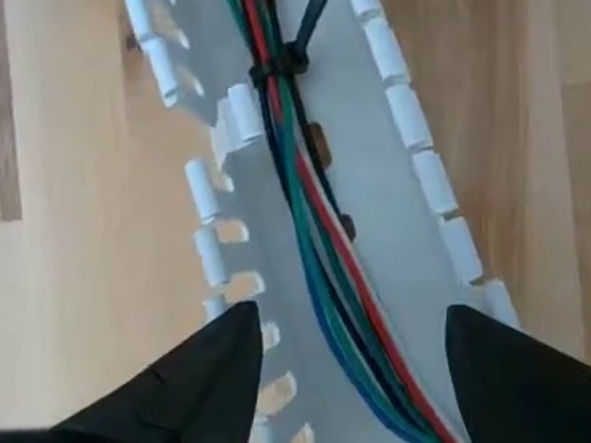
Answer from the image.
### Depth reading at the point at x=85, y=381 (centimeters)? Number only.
18.3

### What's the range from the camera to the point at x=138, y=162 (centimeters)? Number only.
17.9

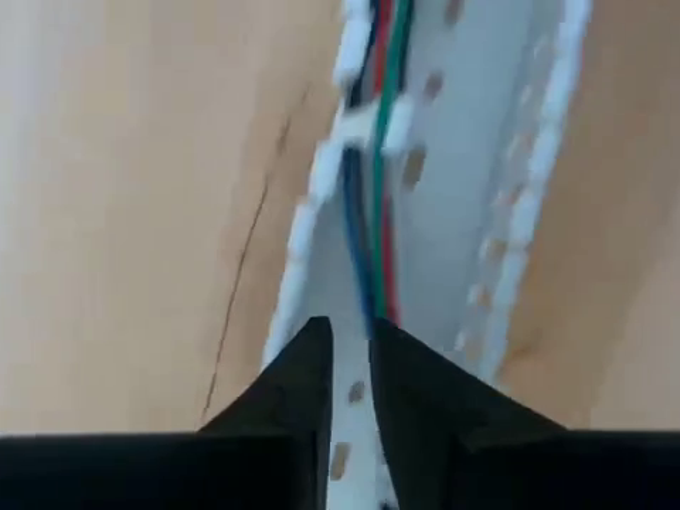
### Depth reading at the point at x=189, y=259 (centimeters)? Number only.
15.8

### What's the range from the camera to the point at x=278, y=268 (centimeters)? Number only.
15.7

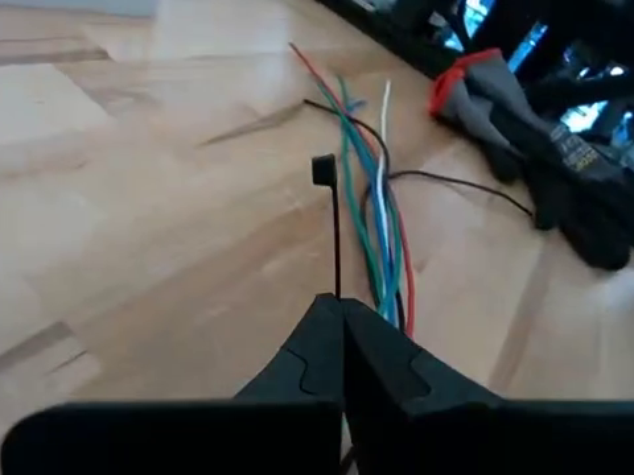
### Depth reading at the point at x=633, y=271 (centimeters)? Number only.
31.2

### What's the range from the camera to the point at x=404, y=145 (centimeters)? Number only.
29.4

